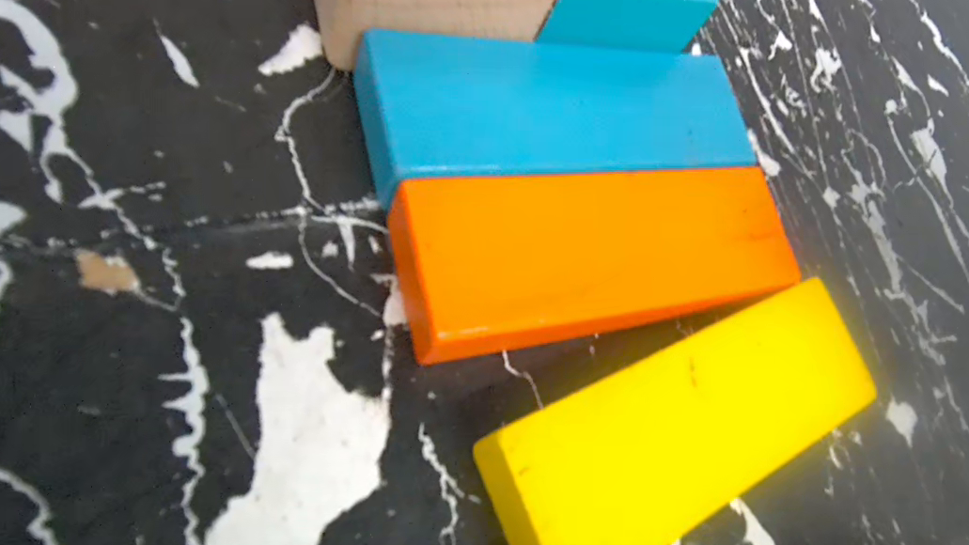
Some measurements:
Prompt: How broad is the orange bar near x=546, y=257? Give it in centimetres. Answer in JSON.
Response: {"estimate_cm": 3.0}

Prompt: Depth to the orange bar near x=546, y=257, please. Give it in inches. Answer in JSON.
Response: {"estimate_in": 4.7}

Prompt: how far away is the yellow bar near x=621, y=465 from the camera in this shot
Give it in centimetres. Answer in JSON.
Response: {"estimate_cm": 11.1}

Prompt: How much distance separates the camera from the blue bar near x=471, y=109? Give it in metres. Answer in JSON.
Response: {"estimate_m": 0.121}

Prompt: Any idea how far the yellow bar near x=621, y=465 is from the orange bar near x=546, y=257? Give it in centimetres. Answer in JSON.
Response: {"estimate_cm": 3.8}

